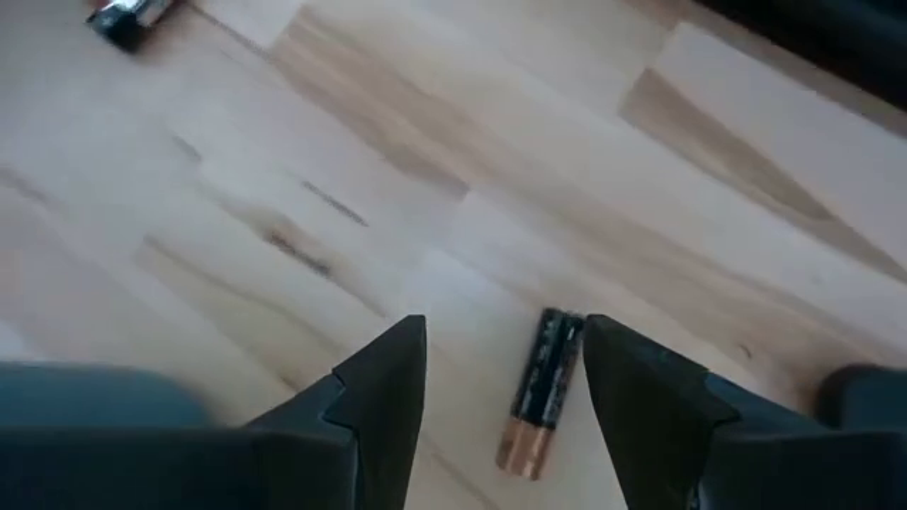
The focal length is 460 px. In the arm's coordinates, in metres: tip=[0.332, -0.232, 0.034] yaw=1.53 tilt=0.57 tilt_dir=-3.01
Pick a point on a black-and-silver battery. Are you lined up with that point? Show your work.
Black-and-silver battery: at (118, 29)
Where the gripper would land: (505, 338)
Error right in the image ≈ -0.137 m
Error up in the image ≈ 0.109 m
Image right, in the arm's axes = (cos(yaw), sin(yaw)) = (cos(1.53), sin(1.53)) = (0.041, 0.999)
Image up, in the arm's axes = (-sin(yaw), cos(yaw)) = (-0.999, 0.041)
Move = error right × image right + error up × image up = -0.137 × (0.041, 0.999) + 0.109 × (-0.999, 0.041) = (-0.115, -0.132) m
Target = tip + move = (0.332, -0.232) + (-0.115, -0.132) = (0.217, -0.364) m
Distance to move = √((-0.115)² + (-0.132)²) = 0.175 m
Lined up (within 0.02 m)? 0.175 ≥ 0.02, so no
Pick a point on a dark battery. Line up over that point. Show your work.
Dark battery: at (536, 405)
Where the gripper would land: (505, 338)
Error right in the image ≈ 0.009 m
Error up in the image ≈ -0.020 m
Image right, in the arm's axes = (cos(yaw), sin(yaw)) = (cos(1.53), sin(1.53)) = (0.041, 0.999)
Image up, in the arm's axes = (-sin(yaw), cos(yaw)) = (-0.999, 0.041)
Move = error right × image right + error up × image up = 0.009 × (0.041, 0.999) + (-0.020) × (-0.999, 0.041) = (0.020, 0.008) m
Target = tip + move = (0.332, -0.232) + (0.020, 0.008) = (0.352, -0.224) m
Distance to move = √(0.020² + 0.008²) = 0.022 m
Lined up already (within 0.02 m)? 0.022 ≥ 0.02, so no
